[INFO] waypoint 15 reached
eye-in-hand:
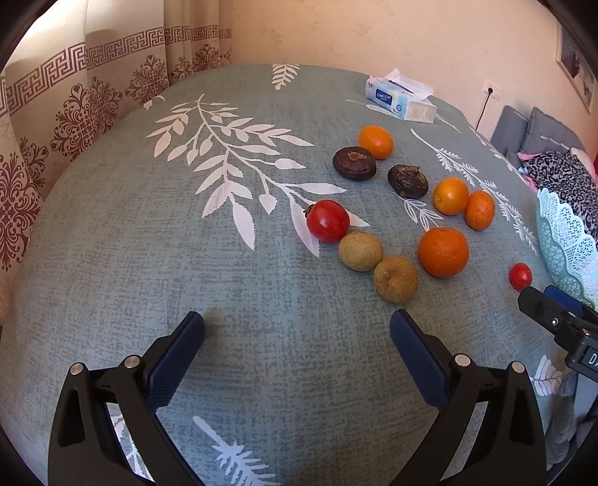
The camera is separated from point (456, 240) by 130 millimeters.
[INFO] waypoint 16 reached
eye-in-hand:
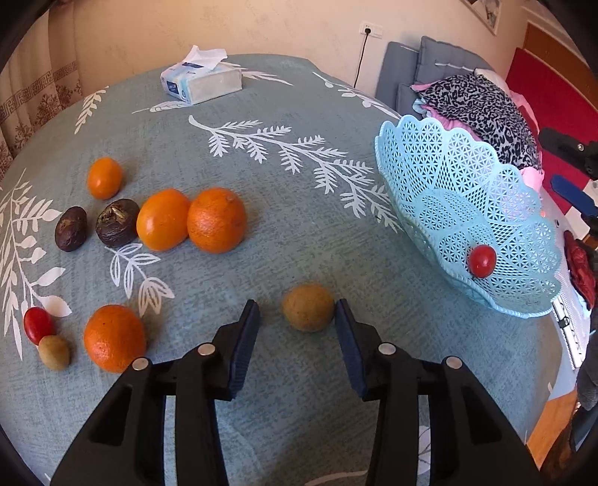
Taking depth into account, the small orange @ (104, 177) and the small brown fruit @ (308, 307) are 196 millimeters apart.
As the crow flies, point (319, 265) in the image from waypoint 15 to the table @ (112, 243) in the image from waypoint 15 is 158 millimeters.
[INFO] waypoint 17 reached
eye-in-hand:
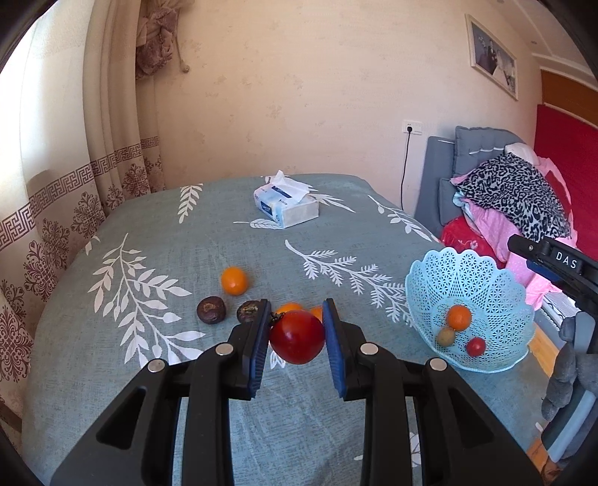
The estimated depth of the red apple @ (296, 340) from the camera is 102 millimeters.
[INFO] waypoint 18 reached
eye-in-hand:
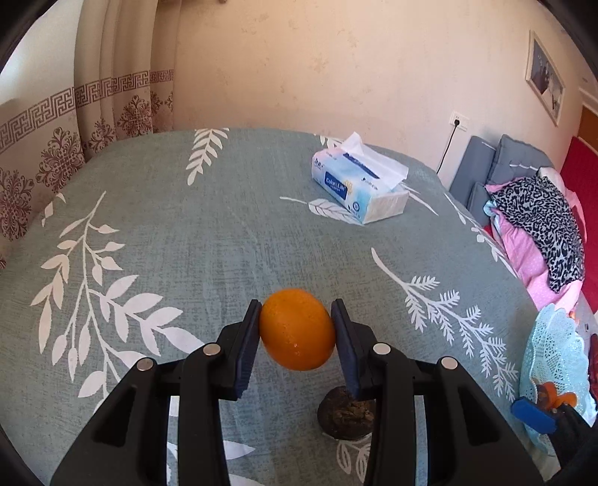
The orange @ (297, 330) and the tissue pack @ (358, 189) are 214 millimeters apart.
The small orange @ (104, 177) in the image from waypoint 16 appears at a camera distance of 141 millimeters.
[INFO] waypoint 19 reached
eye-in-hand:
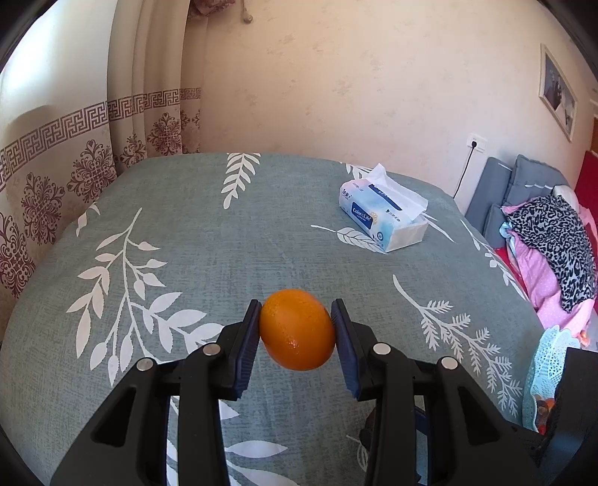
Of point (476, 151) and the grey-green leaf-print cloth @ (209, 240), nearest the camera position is the grey-green leaf-print cloth @ (209, 240).
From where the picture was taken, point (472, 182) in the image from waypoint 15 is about 242 millimeters away.
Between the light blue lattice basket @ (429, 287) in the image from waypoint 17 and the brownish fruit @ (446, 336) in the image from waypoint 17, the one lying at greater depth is the light blue lattice basket.
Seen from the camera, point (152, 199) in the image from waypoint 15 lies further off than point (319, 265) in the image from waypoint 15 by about 25 millimeters.
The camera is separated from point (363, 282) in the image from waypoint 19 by 259 millimeters.
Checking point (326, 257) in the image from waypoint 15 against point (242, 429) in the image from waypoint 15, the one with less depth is point (242, 429) in the image from waypoint 15.
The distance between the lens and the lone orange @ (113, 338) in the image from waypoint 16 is 78 millimeters.
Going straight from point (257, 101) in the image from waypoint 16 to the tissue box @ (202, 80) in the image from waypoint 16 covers 90 millimeters.
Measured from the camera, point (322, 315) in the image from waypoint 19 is 110 millimeters away.
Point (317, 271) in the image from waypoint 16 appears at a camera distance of 145 millimeters.
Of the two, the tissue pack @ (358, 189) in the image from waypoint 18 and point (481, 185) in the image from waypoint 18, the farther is point (481, 185) in the image from waypoint 18.
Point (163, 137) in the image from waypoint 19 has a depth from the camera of 554 millimeters.
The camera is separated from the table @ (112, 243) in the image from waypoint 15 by 136 millimeters.
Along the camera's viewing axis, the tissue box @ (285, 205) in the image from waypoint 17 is 445 millimeters out.
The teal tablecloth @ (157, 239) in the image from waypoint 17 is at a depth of 420 millimeters.
